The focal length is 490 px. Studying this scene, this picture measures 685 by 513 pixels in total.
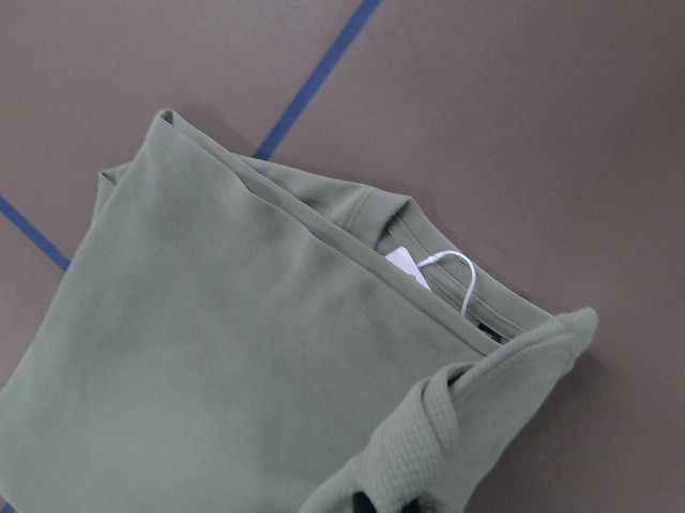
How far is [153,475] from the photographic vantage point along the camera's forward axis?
364mm

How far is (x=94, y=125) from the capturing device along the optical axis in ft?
1.182

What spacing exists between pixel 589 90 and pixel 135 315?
330 millimetres

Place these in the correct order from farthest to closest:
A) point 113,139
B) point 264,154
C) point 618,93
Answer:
point 113,139
point 264,154
point 618,93

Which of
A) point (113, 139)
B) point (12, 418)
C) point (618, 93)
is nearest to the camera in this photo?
point (618, 93)

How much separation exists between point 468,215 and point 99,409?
0.993ft

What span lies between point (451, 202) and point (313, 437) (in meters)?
0.180

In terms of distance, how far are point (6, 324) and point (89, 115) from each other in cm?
17.9

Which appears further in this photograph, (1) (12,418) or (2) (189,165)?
(1) (12,418)

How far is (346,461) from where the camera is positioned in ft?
1.073

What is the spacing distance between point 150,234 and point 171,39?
0.448ft

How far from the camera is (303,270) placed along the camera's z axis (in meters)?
0.327

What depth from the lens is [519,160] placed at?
0.293 metres

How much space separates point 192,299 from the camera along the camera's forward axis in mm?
347

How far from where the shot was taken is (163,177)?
1.129ft

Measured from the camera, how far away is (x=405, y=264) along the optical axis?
0.312m

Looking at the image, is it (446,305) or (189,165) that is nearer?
(446,305)

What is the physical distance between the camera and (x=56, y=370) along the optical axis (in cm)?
37.7

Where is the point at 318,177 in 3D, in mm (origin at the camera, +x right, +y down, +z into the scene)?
(-16, -50, 318)

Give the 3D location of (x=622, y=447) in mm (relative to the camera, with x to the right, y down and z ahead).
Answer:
(162, 112, 286)

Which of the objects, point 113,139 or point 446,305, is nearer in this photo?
point 446,305

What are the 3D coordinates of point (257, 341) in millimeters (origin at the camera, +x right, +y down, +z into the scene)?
(-59, 59, 338)
